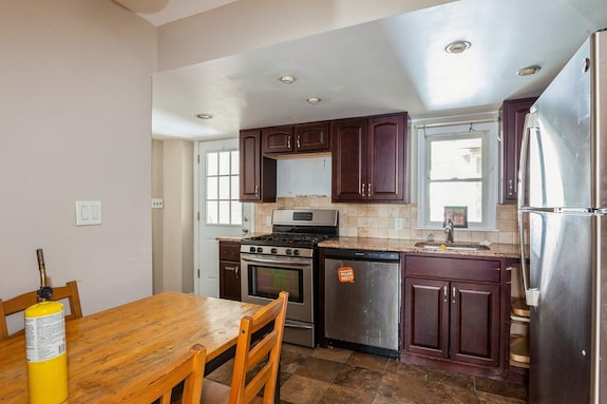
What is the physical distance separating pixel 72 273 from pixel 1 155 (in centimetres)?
63

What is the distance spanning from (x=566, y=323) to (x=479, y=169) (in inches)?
82.8

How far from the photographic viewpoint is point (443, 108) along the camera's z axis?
2.80 metres

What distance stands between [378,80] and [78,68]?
70.2 inches

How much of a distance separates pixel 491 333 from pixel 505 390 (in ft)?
1.24

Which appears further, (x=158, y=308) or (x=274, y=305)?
(x=158, y=308)

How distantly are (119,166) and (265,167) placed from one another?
183 cm

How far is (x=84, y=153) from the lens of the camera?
1.68 meters

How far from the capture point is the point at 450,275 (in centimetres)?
244

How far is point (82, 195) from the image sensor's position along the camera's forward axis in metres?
1.67

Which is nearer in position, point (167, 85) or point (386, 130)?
point (167, 85)

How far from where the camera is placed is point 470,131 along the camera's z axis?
9.84 ft

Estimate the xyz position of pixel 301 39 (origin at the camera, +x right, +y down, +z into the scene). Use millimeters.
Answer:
(-10, -856, 1659)

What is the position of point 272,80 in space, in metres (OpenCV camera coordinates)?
(-0.21, -0.84, 2.18)

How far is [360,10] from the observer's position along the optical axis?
1.52m

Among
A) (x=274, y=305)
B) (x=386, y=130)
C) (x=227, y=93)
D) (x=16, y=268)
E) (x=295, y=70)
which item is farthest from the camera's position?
(x=386, y=130)

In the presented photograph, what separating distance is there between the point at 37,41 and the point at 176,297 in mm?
1422

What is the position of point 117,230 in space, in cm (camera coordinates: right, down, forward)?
(-109, 17, 184)

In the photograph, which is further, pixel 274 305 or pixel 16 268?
pixel 16 268

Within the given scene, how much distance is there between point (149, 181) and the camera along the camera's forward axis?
203 cm

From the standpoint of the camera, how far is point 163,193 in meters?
4.31

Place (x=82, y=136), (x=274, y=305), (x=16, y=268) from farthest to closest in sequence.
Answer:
1. (x=82, y=136)
2. (x=16, y=268)
3. (x=274, y=305)

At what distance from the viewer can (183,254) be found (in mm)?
4211
